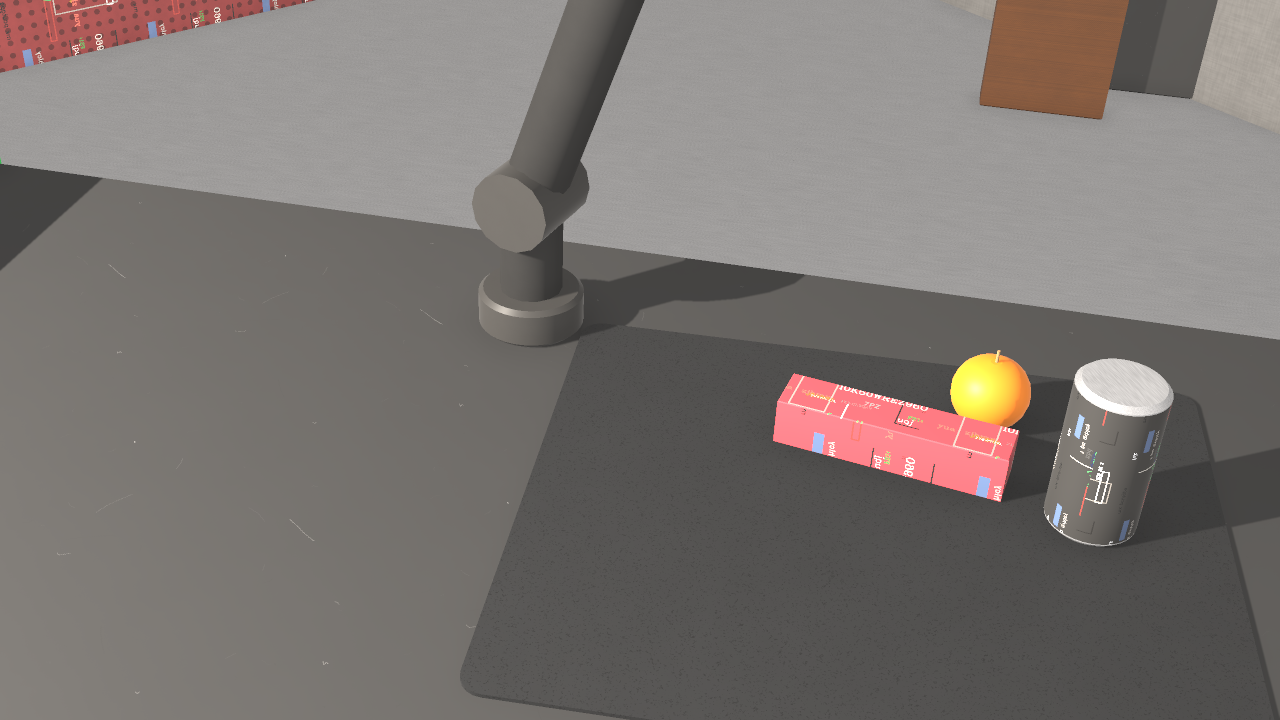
Is the distance from the camera to point (572, 235) smaller than the distance from the camera to the box at (896, 436)?
[1] Yes
[2] No
2
What's the depth of point (886, 429) in this frame?
[1] 62.6 cm
[2] 34.7 cm
[3] 113.0 cm
3
Find the distance between the can at (1107, 451) and the camera.
[1] 103.9 cm
[2] 39.3 cm
[3] 63.9 cm
1
What is the distance between the camera and point (608, 31)?
[1] 155.7 cm
[2] 111.2 cm
[3] 79.4 cm
[4] 56.7 cm
2
Guess how far point (936, 434) is from the lens.
[1] 112.7 cm
[2] 179.1 cm
1
Please determine how far apart the can at (1107, 451) and the box at (896, 436) are.
[1] 29.4 cm
[2] 15.7 cm
2
Measure point (608, 31) to point (886, 429), straight line.
[1] 35.6 cm
[2] 63.0 cm
1
